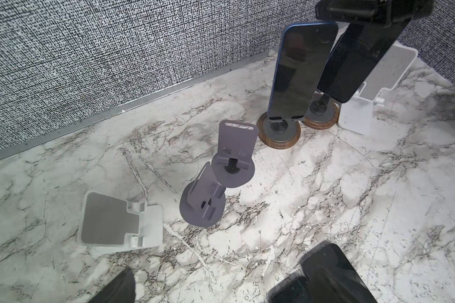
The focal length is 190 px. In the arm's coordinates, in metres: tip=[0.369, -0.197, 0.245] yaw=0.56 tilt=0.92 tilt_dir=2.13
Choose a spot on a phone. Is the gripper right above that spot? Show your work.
Phone: at (308, 37)
Going straight down, the gripper lands at: (219, 274)
Error right in the picture ~ 0.116 m
Error up in the picture ~ 0.257 m
Picture right, in the arm's axes = (cos(yaw), sin(yaw)) = (cos(0.56), sin(0.56)) = (0.847, 0.531)
Picture up, in the arm's axes = (-sin(yaw), cos(yaw)) = (-0.531, 0.847)
Move = error right * picture right + error up * picture up = 0.116 * (0.847, 0.531) + 0.257 * (-0.531, 0.847) = (-0.038, 0.279) m
New position = tip + move = (0.369, -0.197) + (-0.038, 0.279) = (0.331, 0.082) m
Distance to move = sqrt((-0.038)**2 + 0.279**2) = 0.282 m
Lined up (within 0.02 m)? 0.282 >= 0.02, so no
